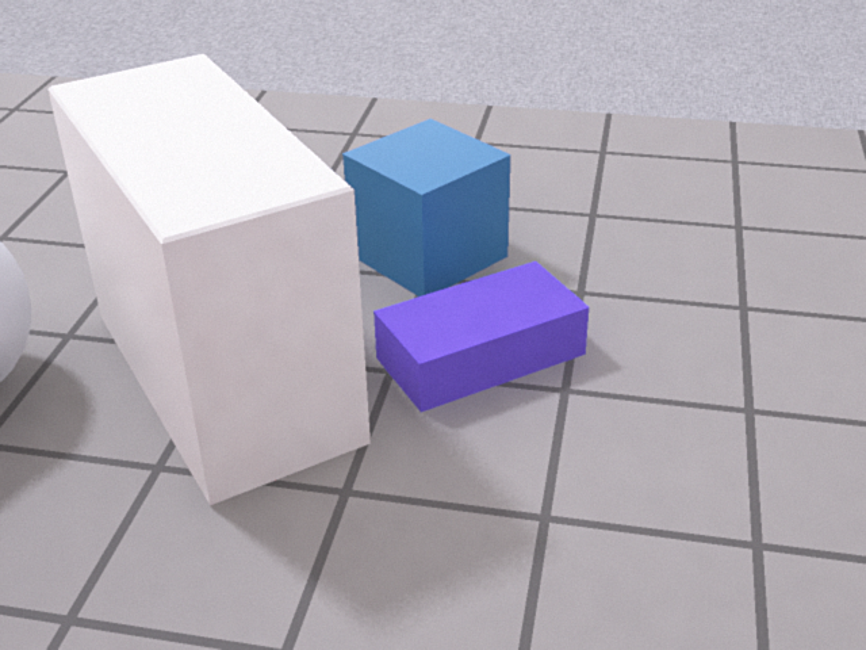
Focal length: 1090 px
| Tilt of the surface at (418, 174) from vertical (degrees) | 90 |
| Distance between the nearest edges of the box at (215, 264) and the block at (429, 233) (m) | 0.036 |
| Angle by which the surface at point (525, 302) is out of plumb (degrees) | 90 |
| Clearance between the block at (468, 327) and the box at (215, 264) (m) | 0.017 |
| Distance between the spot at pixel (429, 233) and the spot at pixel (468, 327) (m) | 0.040 |
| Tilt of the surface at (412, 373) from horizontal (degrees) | 90 |
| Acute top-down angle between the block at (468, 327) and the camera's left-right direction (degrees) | 28 |
